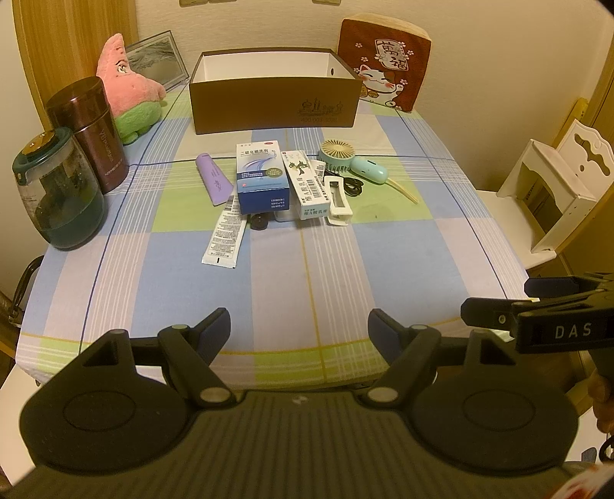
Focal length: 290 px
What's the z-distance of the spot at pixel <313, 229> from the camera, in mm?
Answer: 409 millimeters.
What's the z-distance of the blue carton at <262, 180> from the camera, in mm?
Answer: 357 millimeters.
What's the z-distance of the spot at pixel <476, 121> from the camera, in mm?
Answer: 985 millimeters.
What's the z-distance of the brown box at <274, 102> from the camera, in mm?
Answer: 517 millimeters.
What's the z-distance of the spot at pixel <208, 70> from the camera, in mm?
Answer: 634 millimeters.
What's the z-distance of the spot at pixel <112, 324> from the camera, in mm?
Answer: 286 millimeters.
